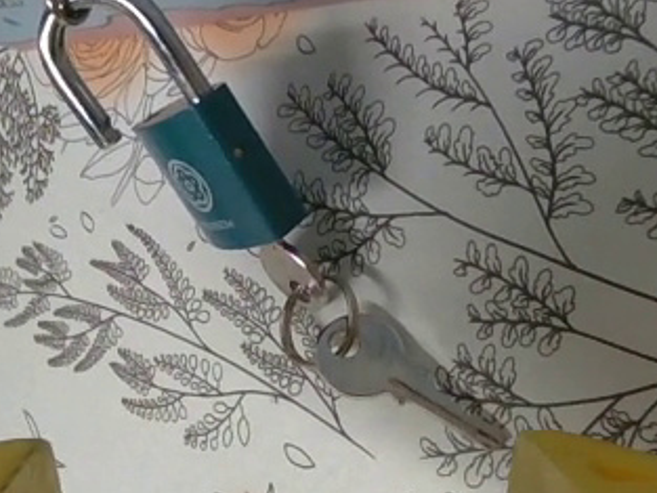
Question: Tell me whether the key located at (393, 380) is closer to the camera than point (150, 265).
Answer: Yes

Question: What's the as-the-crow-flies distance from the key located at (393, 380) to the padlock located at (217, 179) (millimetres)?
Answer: About 42mm

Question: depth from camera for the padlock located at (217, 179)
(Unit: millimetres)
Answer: About 122mm

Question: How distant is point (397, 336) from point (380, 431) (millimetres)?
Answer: About 15mm

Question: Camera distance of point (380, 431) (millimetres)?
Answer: About 133mm

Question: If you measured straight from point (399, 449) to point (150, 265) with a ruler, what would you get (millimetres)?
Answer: About 63mm

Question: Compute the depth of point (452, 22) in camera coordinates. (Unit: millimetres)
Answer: About 127mm

